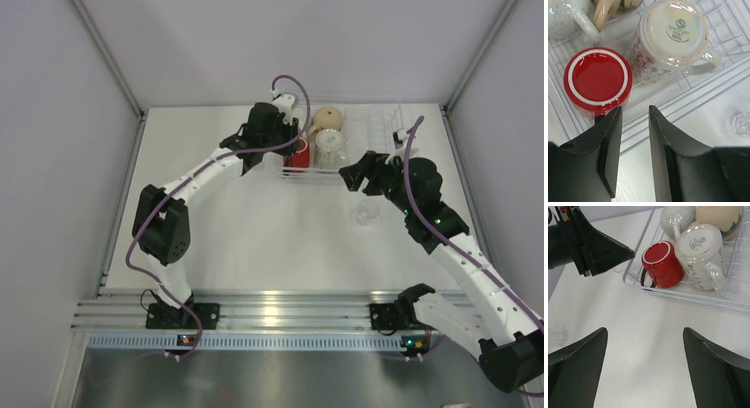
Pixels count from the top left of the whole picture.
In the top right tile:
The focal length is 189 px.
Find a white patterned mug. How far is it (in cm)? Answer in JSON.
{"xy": [669, 43], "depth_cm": 21.2}
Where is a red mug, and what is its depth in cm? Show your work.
Pixel: (598, 82)
Edge pixels: (567, 96), (628, 64)
Size in pixels = √((628 - 567)² + (96 - 64)²) = 69 px
Actual size ≈ 8.1 cm
Distance from the camera = focal length × actual size / size in pixels = 189 × 8.1 / 69 = 22.2 cm
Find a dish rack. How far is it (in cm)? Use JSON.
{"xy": [728, 13], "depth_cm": 40.8}
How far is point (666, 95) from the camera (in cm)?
34.8
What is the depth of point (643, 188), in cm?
31.3
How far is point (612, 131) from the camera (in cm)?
9.3
